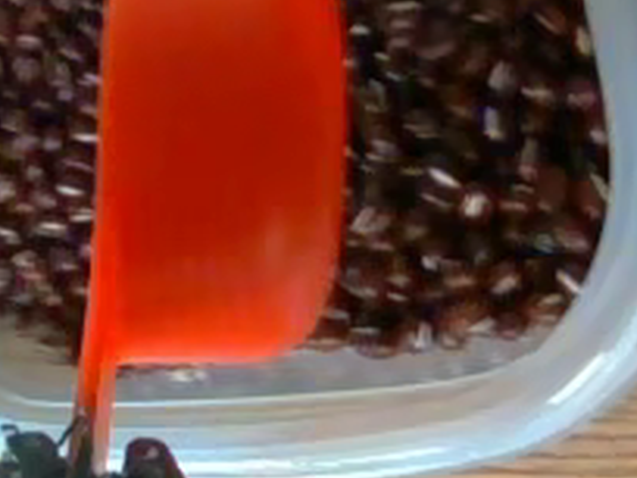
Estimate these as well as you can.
* **the surface at [288, 242] observed depth (millimetres):** 111
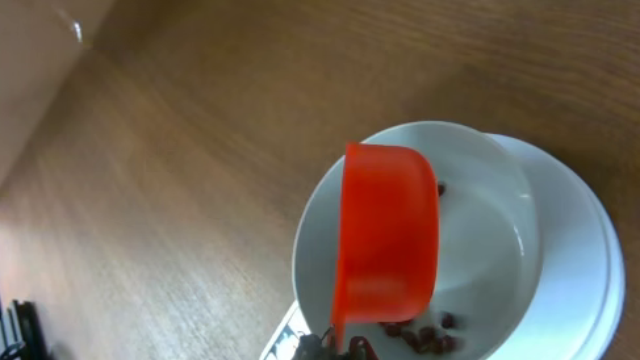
* **the surface at [51, 250] observed depth (millimetres):** 599
